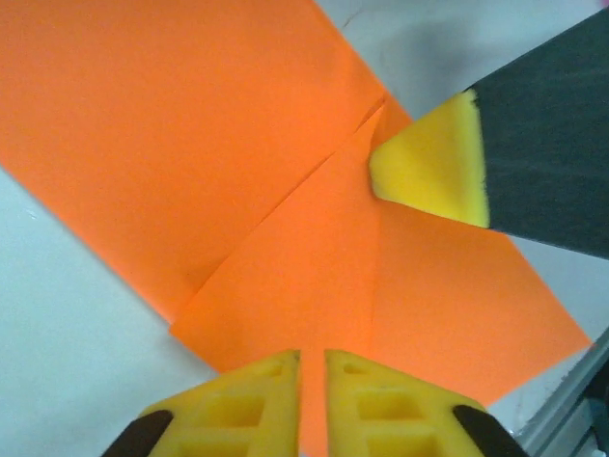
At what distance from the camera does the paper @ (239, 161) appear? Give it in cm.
Roughly 12.3 cm.
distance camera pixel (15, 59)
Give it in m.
Roughly 0.092 m.
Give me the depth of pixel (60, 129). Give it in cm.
Roughly 9.7 cm.
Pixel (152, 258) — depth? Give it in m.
Roughly 0.110 m.
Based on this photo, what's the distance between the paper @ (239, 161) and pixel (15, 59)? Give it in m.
Roughly 0.062 m.
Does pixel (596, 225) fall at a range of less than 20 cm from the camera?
Yes.
